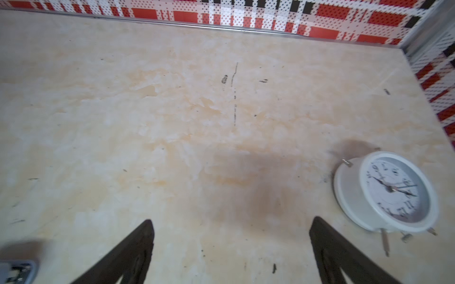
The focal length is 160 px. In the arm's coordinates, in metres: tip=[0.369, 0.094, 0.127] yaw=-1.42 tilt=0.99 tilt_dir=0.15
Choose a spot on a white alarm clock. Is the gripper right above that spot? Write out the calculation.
White alarm clock: at (384, 192)
Spot straight below the gripper: (228, 233)
Gap right in the picture ≈ 0.177 m
Gap up in the picture ≈ 0.036 m
Picture right, in the arm's axes = (cos(yaw), sin(yaw)) = (cos(-1.42), sin(-1.42)) = (0.150, -0.989)
Picture up, in the arm's axes = (-sin(yaw), cos(yaw)) = (0.989, 0.150)
Move = gap right × picture right + gap up × picture up = 0.177 × (0.150, -0.989) + 0.036 × (0.989, 0.150) = (0.062, -0.170) m
Goal = tip + move = (0.369, 0.094) + (0.062, -0.170) = (0.431, -0.076) m
Length of the move = √(0.062² + (-0.170)²) = 0.181 m
Lined up (within 0.02 m)? 0.181 ≥ 0.02, so no
